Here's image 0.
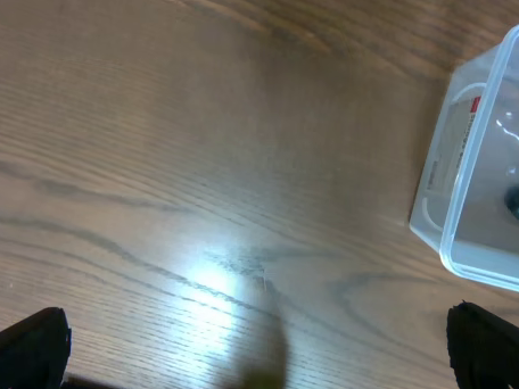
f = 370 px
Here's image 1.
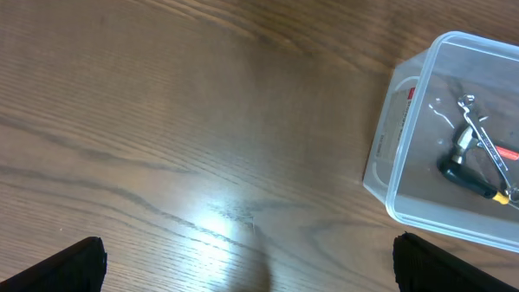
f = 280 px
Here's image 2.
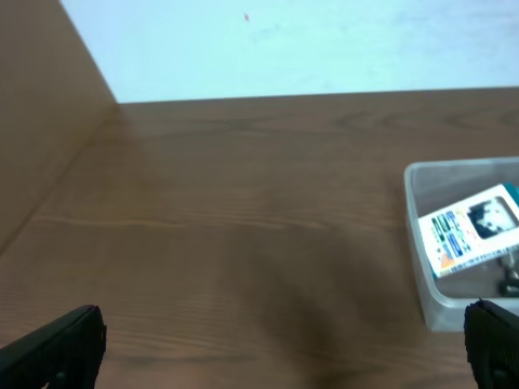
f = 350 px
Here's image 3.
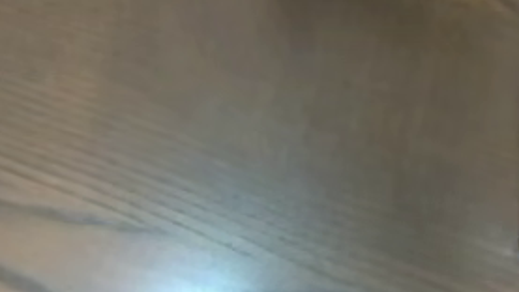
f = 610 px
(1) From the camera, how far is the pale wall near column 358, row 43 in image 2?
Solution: about 630 mm
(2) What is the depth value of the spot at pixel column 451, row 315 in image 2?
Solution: about 331 mm
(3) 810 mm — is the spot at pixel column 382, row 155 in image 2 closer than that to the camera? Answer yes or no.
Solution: yes
